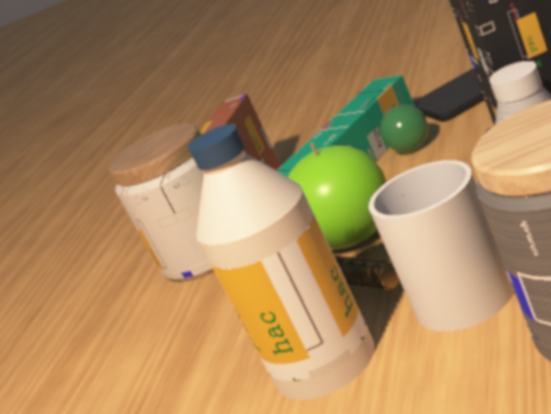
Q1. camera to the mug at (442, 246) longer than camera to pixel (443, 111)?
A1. No.

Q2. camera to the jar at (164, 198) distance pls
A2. 75.9 cm.

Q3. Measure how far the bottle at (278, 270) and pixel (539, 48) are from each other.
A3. 23.6 cm.

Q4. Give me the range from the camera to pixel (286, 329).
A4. 54.9 cm.

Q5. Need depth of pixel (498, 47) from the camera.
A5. 61.1 cm.

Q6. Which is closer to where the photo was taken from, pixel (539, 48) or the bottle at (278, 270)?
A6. The bottle at (278, 270).

